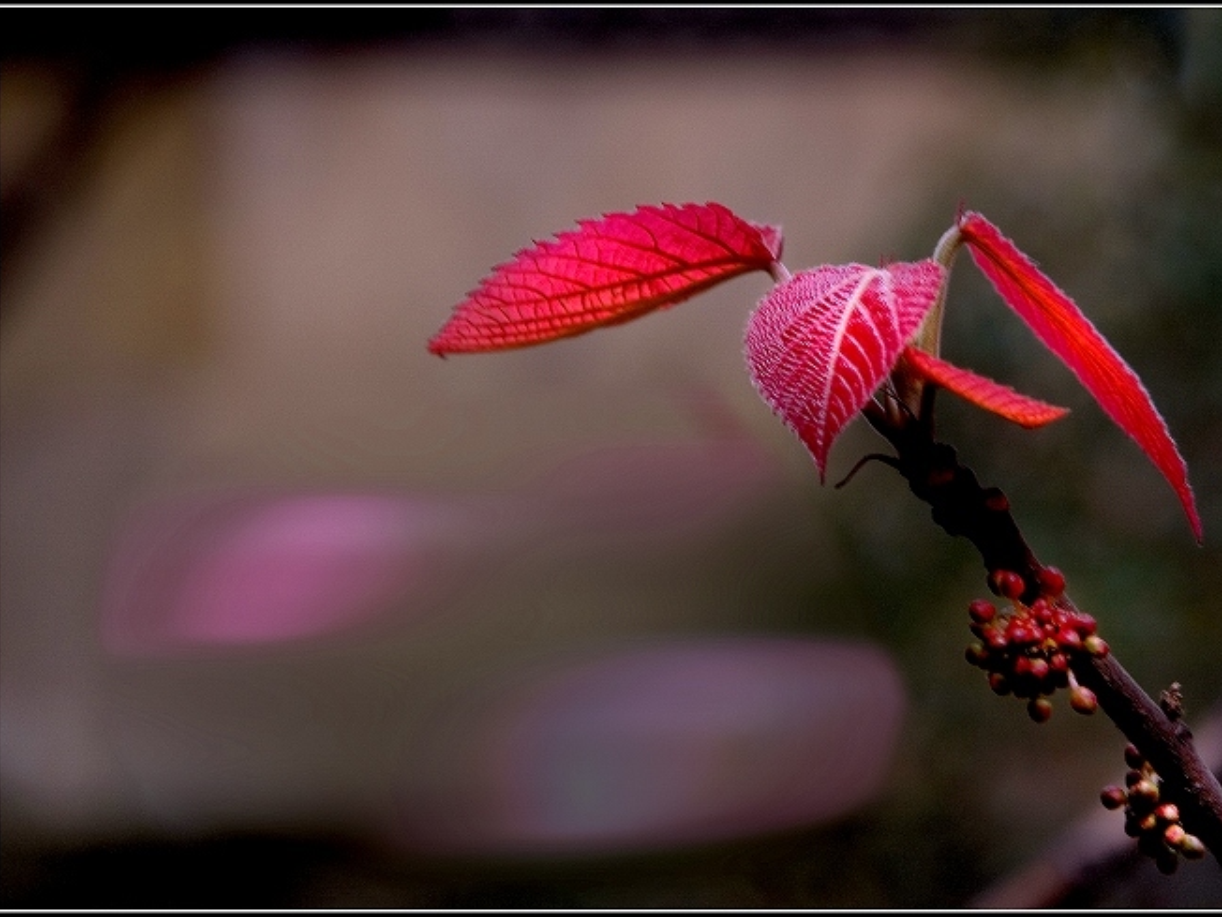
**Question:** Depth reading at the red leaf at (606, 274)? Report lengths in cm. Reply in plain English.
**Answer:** Roughly 14.8cm.

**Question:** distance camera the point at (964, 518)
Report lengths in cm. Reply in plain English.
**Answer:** Close to 12.5cm.

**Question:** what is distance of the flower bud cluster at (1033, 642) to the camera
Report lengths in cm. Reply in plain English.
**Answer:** I'd say 12.3cm.

